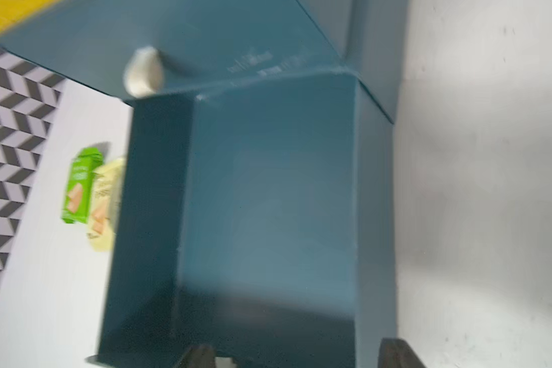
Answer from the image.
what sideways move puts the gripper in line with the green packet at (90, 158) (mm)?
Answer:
Estimate: 200 mm to the left.
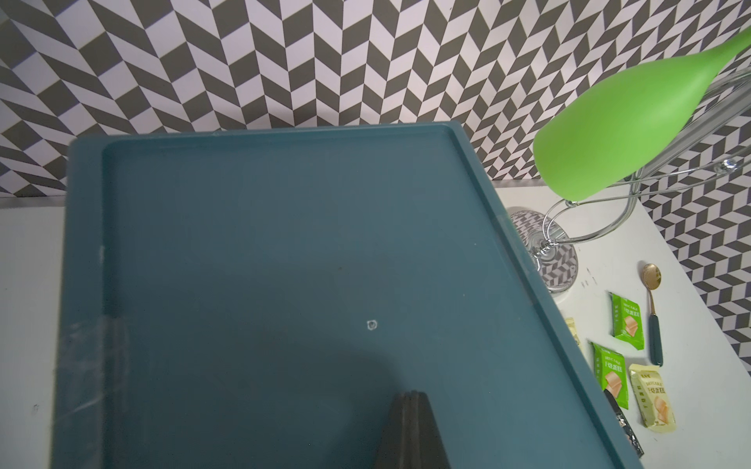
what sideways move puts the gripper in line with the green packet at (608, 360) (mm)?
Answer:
Estimate: 314 mm to the right.
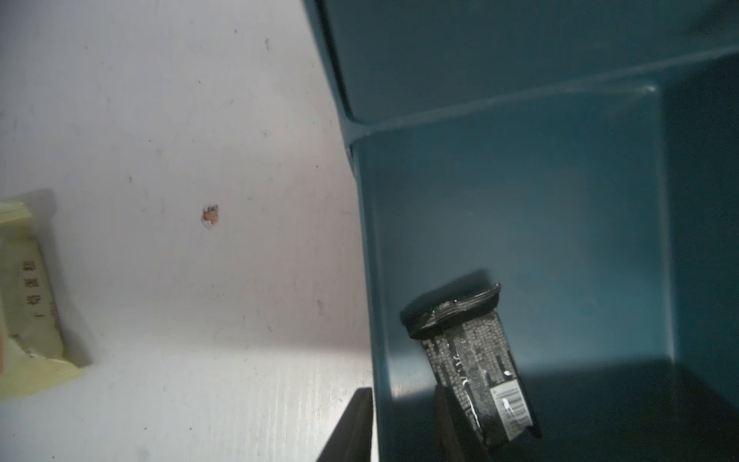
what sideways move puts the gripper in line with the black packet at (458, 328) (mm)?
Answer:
Estimate: 39 mm to the right.
